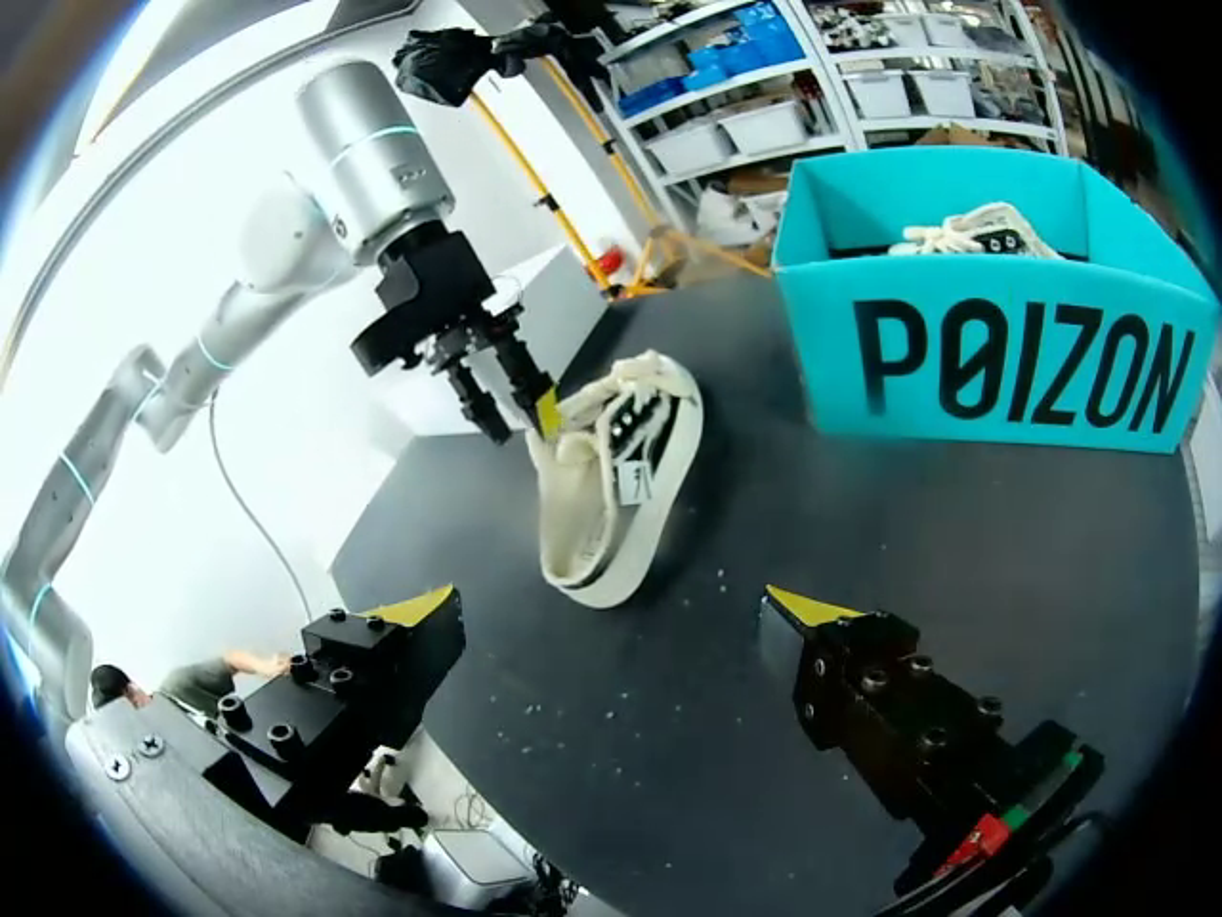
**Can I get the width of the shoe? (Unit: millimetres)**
around 131 mm

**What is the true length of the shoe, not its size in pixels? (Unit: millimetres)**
around 220 mm

